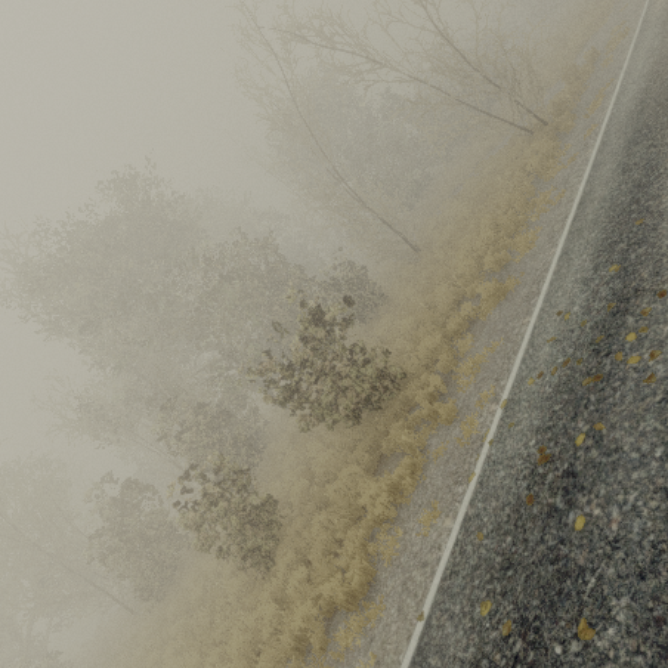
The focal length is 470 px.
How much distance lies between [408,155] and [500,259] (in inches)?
987

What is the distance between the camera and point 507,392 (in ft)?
25.4

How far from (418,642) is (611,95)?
1443 centimetres

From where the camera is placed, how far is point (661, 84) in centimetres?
1019

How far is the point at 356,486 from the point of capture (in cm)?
1027

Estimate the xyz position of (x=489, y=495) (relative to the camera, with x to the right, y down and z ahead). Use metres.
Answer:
(1.95, 2.01, 6.48)

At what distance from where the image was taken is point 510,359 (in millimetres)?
8649

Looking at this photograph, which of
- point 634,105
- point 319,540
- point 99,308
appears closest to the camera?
point 319,540

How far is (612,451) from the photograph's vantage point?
514 cm

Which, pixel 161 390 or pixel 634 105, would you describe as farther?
pixel 161 390

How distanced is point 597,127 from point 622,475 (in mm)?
11079

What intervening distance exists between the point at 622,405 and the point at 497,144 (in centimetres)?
2352

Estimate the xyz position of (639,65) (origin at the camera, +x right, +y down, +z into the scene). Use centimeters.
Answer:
(799, -711, 1240)

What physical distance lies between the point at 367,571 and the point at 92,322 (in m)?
15.4

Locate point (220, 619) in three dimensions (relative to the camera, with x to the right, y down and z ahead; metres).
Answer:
(-2.85, 6.96, 12.33)

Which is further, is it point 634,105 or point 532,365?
point 634,105

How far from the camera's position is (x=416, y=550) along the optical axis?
24.5 feet

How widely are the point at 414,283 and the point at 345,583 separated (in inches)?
495

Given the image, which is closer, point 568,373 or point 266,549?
point 568,373

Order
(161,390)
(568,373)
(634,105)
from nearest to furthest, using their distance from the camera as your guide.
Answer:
(568,373) < (634,105) < (161,390)

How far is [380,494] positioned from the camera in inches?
354

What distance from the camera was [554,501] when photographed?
541 centimetres

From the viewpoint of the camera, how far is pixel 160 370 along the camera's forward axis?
67.5ft
